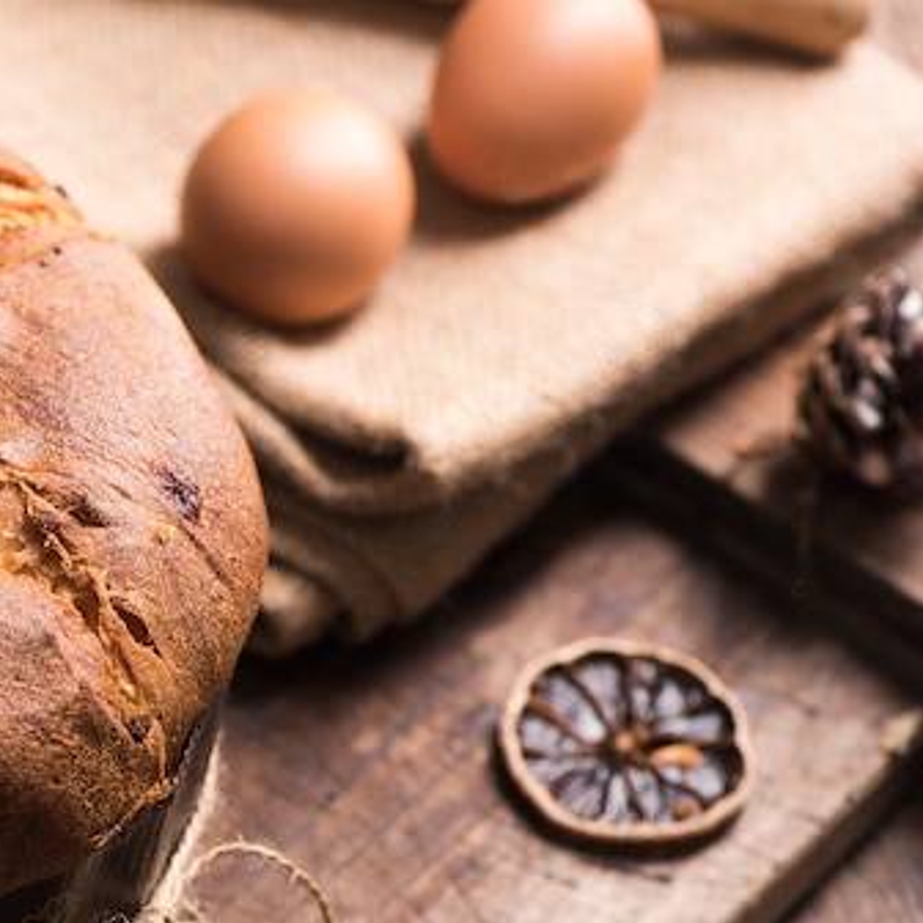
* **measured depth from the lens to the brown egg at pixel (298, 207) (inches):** 26.3
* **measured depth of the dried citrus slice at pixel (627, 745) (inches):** 26.1
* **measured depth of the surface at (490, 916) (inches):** 25.1
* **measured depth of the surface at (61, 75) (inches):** 29.4
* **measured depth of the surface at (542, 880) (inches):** 25.4
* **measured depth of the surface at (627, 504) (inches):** 28.7
